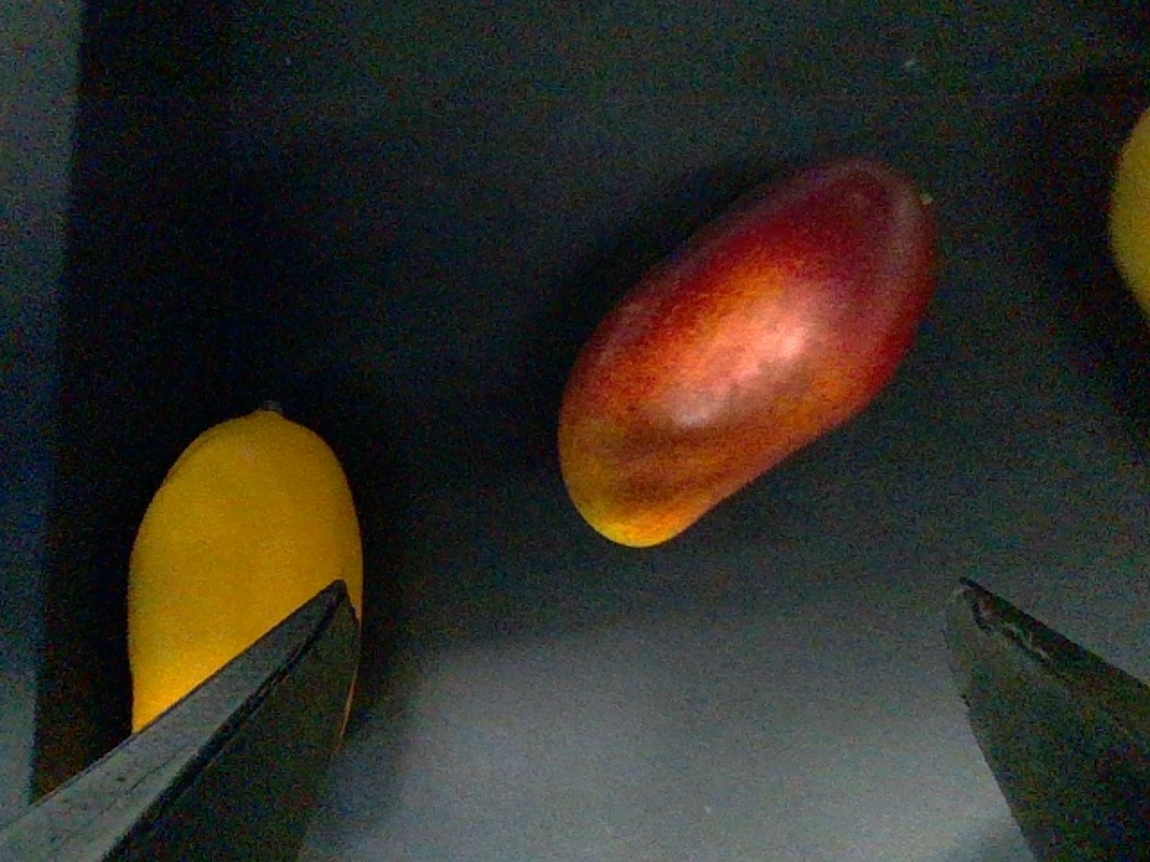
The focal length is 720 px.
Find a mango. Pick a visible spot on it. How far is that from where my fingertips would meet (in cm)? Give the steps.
Where the fingertips would meet: pixel (631, 600), depth ≈ 10.0 cm
Mango: pixel (746, 351), depth ≈ 16.0 cm
Forward = object depth - fingertip depth = 16.0 - 10.0 = 6.0 cm
Right of the fingertips ≈ 3.0 cm
Down from the fingertips ≈ -4.2 cm
Straight-line distance = sqrt(forward^2 + right^2 + down^2) = sqrt(6.0^2 + 3.0^2 + (-4.2)^2) = 7.9 cm
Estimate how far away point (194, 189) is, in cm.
25.4
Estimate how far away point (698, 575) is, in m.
0.21
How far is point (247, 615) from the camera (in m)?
0.18
